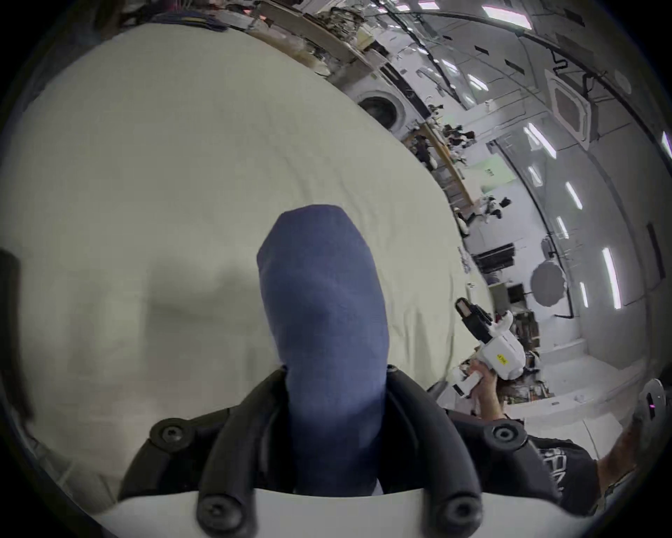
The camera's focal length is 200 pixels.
How much distance separates the camera from the spot at pixel (457, 324)?
(A) 1.863m (B) 0.692m (C) 3.057m (D) 1.135m
B
Is the spot at pixel (303, 203) less than 0.2m away from where the picture was taken?
(A) Yes (B) No
B
I'd like to know the distance between the spot at pixel (222, 335) and the spot at pixel (457, 324).
(A) 0.812m (B) 0.541m (C) 0.240m (D) 0.361m
A
how far away is the spot at pixel (246, 367) from the camera in this shot
(A) 0.311m (B) 0.179m
B
What is the depth value of the spot at pixel (222, 335)?
(A) 0.308m (B) 0.171m
B
between the spot at pixel (452, 326) and the spot at pixel (242, 234) which is further from camera
(A) the spot at pixel (242, 234) (B) the spot at pixel (452, 326)
B
